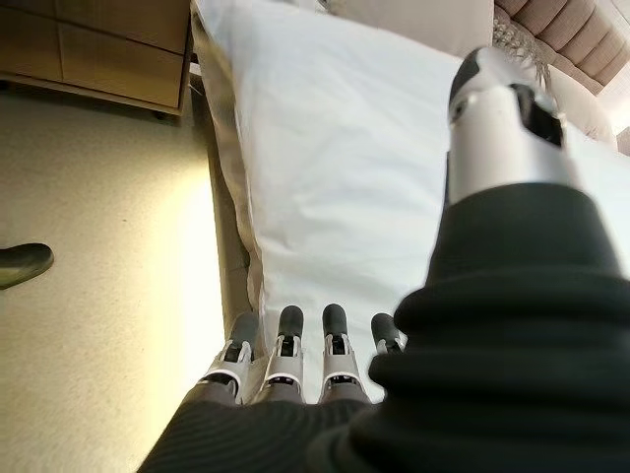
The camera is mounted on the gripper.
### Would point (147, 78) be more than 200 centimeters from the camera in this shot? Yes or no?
No

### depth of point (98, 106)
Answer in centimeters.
67 centimeters

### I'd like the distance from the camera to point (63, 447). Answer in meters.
0.37 meters

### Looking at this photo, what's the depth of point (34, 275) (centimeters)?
46 centimeters

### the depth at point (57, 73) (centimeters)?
68 centimeters

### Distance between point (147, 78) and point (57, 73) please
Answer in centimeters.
18 centimeters

